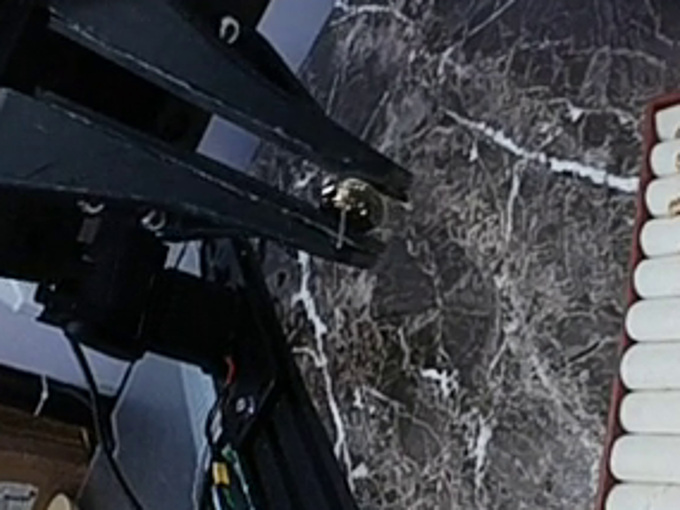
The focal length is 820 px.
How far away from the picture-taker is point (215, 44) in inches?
5.68

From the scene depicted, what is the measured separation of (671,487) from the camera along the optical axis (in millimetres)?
222

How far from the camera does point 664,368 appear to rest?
0.781 ft

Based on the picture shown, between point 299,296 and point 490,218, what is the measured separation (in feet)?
0.61

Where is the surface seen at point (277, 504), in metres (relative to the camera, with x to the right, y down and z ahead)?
(-0.039, 0.146, 0.469)

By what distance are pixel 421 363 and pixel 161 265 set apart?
225 mm

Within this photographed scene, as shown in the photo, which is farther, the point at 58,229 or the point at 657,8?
the point at 657,8

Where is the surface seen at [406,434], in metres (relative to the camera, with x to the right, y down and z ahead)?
(0.031, 0.086, 0.383)

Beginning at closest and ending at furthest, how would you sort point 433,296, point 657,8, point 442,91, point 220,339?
point 657,8
point 433,296
point 442,91
point 220,339

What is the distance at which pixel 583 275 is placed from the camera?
1.027ft

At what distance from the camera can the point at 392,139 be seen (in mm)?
494

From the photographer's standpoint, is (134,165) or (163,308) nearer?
(134,165)

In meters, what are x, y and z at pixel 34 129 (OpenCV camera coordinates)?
(-0.061, -0.024, 0.153)

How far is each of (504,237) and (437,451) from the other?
10.2 cm

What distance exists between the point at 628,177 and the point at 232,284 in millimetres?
357

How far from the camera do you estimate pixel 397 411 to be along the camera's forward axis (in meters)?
0.39

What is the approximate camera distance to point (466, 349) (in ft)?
1.19

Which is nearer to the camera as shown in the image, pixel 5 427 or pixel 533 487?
pixel 533 487

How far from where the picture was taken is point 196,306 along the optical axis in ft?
1.85

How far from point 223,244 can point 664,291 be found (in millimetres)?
440

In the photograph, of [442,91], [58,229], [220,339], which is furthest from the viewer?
[220,339]

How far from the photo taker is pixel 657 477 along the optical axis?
0.23 m

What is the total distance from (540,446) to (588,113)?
0.15m
